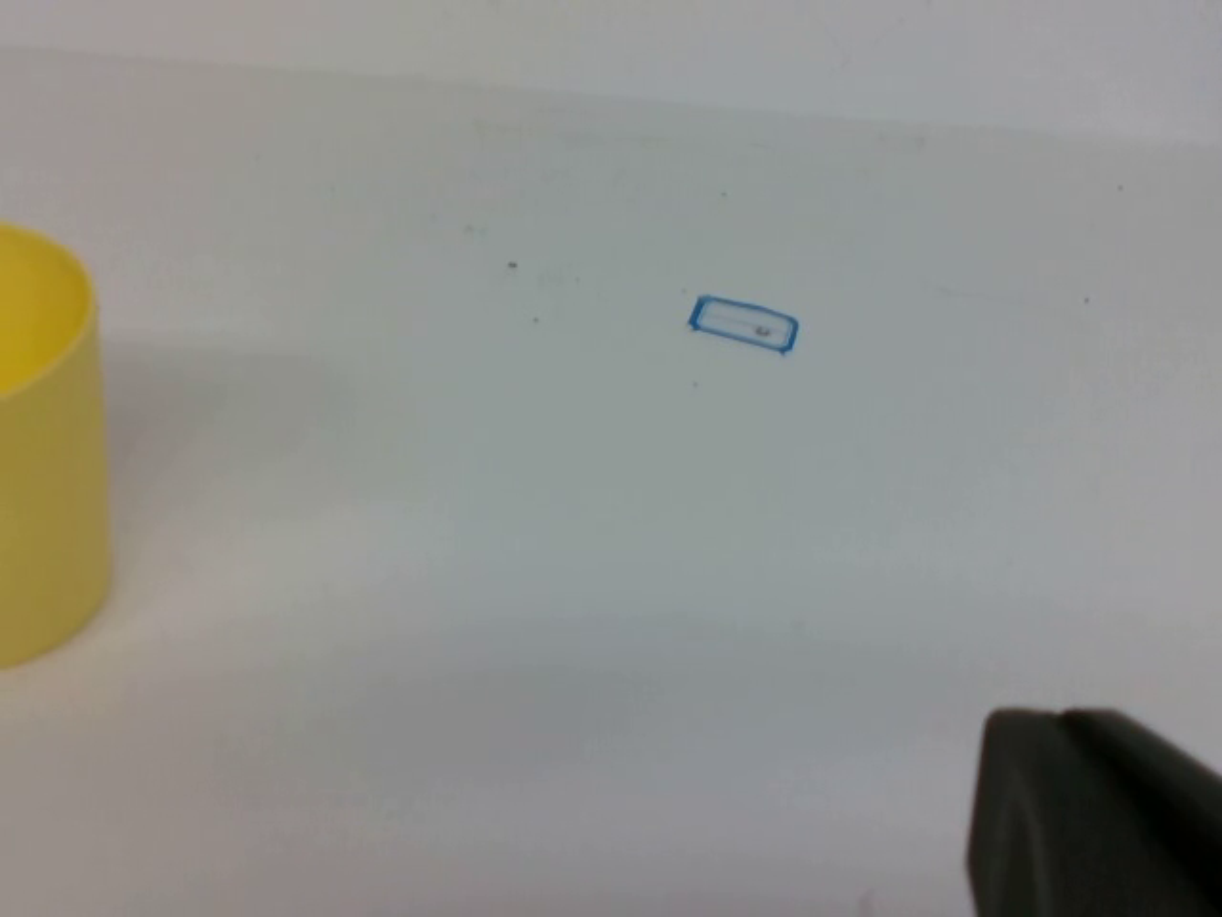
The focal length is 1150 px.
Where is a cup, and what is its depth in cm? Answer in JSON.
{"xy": [41, 449], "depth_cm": 24.3}
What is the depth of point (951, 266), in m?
0.467
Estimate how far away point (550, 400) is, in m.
0.379
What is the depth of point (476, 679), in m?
0.296
